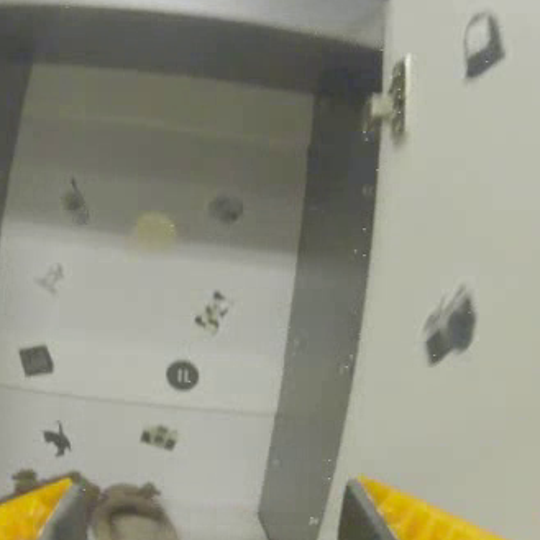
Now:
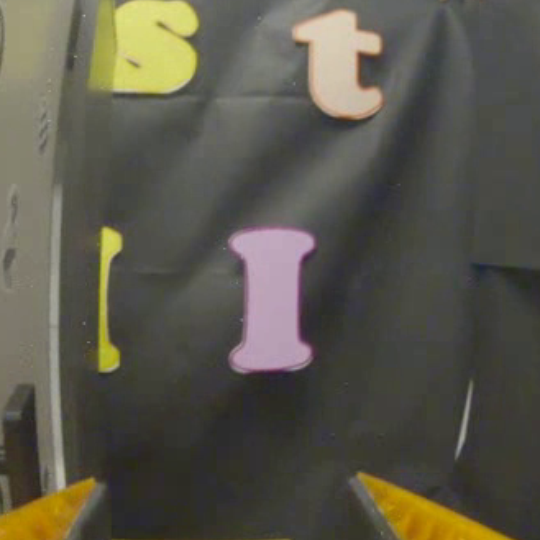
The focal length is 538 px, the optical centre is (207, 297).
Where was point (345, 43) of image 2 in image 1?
hidden
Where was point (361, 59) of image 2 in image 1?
hidden
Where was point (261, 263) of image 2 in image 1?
hidden
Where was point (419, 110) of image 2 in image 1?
out of view
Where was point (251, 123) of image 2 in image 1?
hidden
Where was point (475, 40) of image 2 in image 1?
out of view
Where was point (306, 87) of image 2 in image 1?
hidden
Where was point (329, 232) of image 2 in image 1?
hidden
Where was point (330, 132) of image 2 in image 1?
hidden
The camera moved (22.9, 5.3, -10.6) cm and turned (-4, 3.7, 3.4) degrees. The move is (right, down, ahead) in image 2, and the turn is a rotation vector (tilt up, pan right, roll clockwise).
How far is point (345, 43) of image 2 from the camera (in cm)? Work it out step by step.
Match in image 1: hidden, so can't triangulate
Depth by eye ≈ 88.4 cm
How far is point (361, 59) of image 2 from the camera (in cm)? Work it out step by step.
Match in image 1: hidden, so can't triangulate
Depth by eye ≈ 89.8 cm
